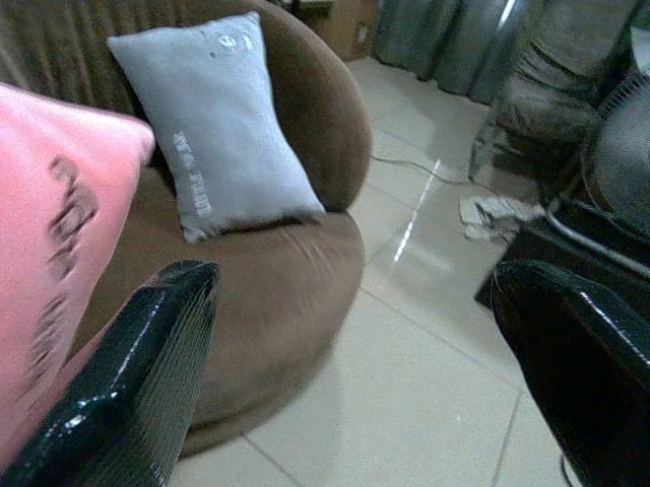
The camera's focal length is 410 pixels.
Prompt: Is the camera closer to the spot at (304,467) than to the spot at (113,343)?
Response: No

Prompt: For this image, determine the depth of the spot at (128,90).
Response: 0.797 m

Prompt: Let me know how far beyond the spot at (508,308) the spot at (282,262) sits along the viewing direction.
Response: 0.612 m

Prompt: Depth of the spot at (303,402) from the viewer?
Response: 0.926 m

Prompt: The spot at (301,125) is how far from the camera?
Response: 0.825 m

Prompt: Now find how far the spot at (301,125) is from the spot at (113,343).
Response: 0.801 m

